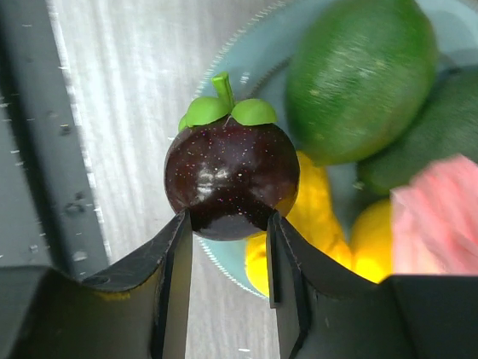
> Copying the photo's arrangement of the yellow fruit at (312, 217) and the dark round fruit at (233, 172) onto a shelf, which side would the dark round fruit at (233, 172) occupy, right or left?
left
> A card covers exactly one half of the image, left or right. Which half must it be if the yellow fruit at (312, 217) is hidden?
right
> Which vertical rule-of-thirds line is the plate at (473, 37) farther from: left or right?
left
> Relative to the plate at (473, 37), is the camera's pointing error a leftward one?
yes
